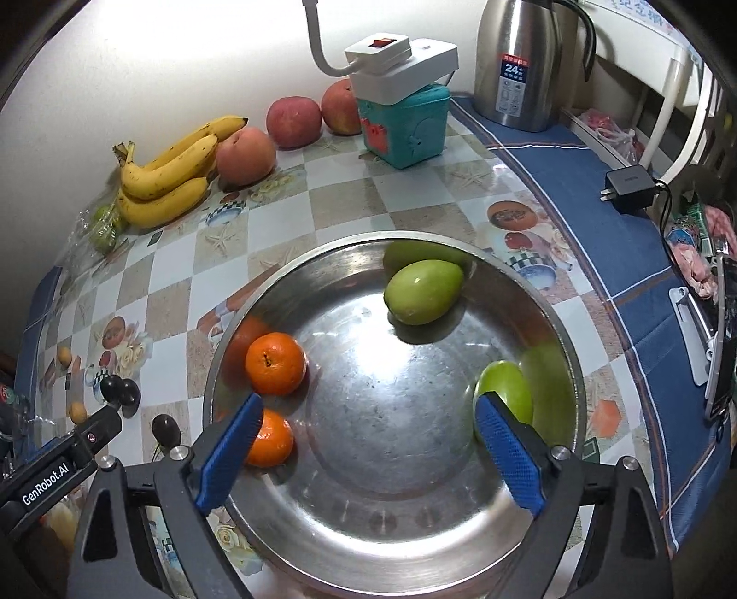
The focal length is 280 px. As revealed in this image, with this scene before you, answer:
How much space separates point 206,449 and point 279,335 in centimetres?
10.8

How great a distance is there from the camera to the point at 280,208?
0.261 meters

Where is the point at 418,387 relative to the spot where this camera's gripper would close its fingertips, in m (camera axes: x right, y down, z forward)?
(0.032, 0.009, 0.049)

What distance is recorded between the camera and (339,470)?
0.160 m

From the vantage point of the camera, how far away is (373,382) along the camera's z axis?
0.599ft

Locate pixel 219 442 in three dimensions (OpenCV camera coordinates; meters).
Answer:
(-0.046, 0.039, 0.073)

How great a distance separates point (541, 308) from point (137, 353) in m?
0.349

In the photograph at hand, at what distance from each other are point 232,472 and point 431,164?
31.3 centimetres

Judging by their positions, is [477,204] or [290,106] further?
[290,106]

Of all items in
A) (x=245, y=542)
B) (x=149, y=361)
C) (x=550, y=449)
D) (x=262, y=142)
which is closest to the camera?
(x=550, y=449)

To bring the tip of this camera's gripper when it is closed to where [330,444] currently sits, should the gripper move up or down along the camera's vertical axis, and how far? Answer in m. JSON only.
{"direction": "down", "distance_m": 0.046}

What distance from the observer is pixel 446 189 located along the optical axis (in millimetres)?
250

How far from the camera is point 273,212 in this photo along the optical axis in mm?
261

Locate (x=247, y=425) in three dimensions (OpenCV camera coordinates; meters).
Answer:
(-0.043, 0.039, 0.090)

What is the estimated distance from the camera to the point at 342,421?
0.570ft

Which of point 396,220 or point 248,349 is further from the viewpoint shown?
point 396,220

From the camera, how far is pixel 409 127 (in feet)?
0.729

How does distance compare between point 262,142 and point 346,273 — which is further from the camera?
point 262,142

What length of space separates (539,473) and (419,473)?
0.113 m

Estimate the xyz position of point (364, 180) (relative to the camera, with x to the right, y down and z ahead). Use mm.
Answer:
(-3, -140, 266)

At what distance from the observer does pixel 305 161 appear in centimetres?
29.7

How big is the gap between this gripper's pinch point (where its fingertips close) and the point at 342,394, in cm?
5.7

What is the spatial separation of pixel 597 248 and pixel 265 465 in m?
0.334

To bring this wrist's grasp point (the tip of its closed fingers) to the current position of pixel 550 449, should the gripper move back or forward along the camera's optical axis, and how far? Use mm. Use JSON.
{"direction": "back", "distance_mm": 65}

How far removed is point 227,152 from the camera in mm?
249

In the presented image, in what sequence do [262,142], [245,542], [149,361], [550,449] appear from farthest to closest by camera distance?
1. [262,142]
2. [149,361]
3. [245,542]
4. [550,449]

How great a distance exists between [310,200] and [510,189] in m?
0.205
